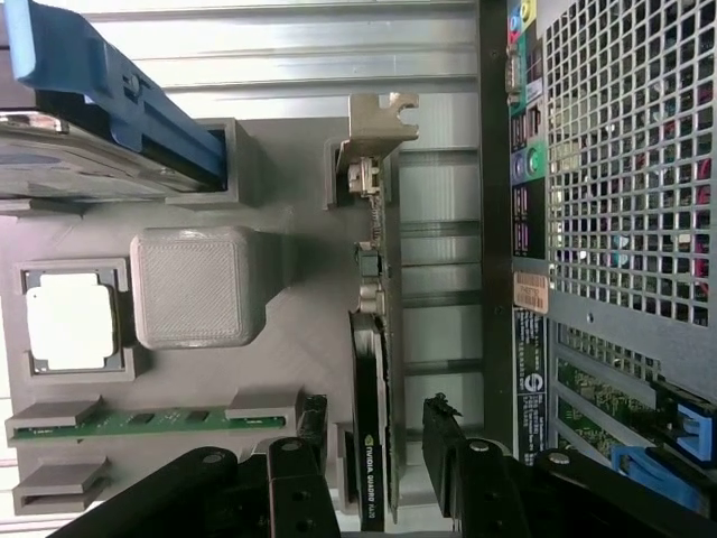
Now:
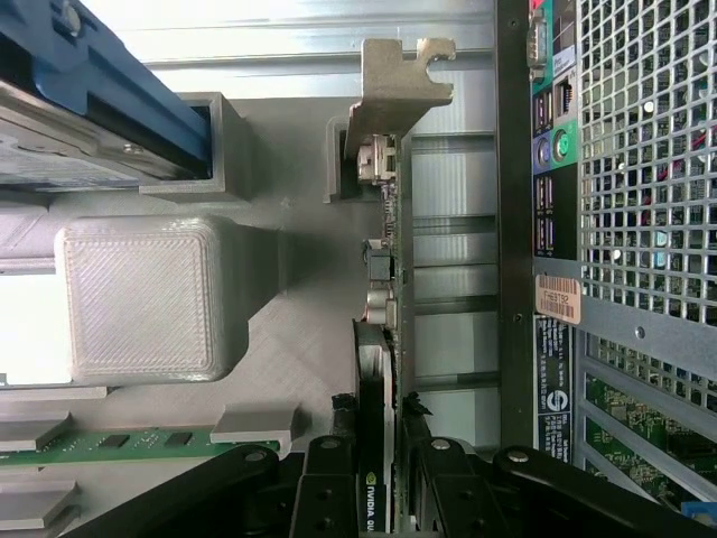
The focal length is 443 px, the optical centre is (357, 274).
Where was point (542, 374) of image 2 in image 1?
[520, 360]
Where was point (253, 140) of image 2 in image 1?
[264, 154]
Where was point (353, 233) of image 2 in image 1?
[346, 236]
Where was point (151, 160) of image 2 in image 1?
[180, 179]
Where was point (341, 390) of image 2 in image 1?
[341, 375]
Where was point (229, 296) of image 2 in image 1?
[254, 286]
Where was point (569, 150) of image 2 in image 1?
[539, 166]
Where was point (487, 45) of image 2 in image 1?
[472, 71]
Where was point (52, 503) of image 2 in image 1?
[86, 474]
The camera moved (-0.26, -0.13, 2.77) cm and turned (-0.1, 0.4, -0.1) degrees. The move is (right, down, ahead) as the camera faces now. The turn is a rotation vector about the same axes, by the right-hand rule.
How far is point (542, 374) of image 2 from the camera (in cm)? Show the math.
Match in image 1: (520, 360)
Lens distortion: small
Without the rotation = (520, 360) rotated by (0.1, -0.4, 0.1) degrees = (516, 359)
Parallax in x = 516 - 542 = -26 px
Pixels from centre = 516 - 357 = 159 px
Depth = (focal length * move right - pixels from centre * move ahead) / parallax = (443 * (-0.26) - 159 * 2.77) / (-26) = (-115.18 - 440.43) / (-26) = -555.61 / (-26) = 21.4 cm
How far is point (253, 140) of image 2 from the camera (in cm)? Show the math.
Match in image 1: (264, 154)
Lens distortion: small
Without the rotation = (264, 154) rotated by (0.1, -0.4, 0.1) degrees = (261, 153)
Parallax in y = 153 - 140 = 13 px
Pixels from centre = 153 - 274 = -121 px
Depth = (focal length * move down - pixels from centre * move ahead) / parallax = (443 * (-0.13) - (-121) * 2.77) / 13 = (-57.59 - (-335.17)) / 13 = 277.58 / 13 = 21.4 cm
